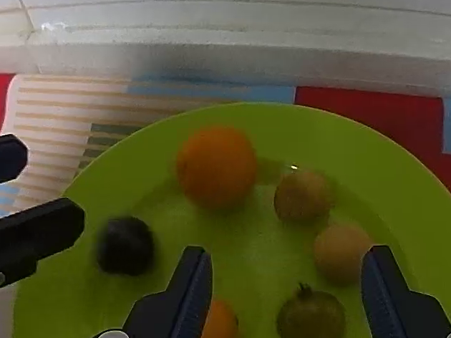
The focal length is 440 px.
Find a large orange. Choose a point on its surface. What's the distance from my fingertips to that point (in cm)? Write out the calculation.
Where the fingertips would meet: at (290, 261), depth ~ 12.9 cm
Large orange: at (217, 155), depth ~ 20.0 cm
Ahead = object depth - fingertip depth = 20.0 - 12.9 = 7.1 cm
Right of the fingertips ~ -3.3 cm
Down from the fingertips ~ -2.9 cm
Straight-line distance = sqrt(ahead**2 + right**2 + down**2) = sqrt(7.1**2 + (-3.3)**2 + (-2.9)**2) = 8.3 cm
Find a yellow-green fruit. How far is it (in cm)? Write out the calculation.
Pixel: (341, 246)
Edges: (328, 280), (350, 223)
Size in pixels = sqrt((350 - 328)**2 + (280 - 223)**2) = 61 px
Real size ~ 2.7 cm
Depth = focal length * real size / size in pixels = 440 * 2.7 / 61 = 19.5 cm
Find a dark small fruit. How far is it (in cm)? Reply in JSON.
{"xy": [127, 246], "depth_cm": 18.3}
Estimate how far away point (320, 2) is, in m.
0.235
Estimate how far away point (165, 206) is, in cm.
22.2
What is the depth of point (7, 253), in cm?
10.5
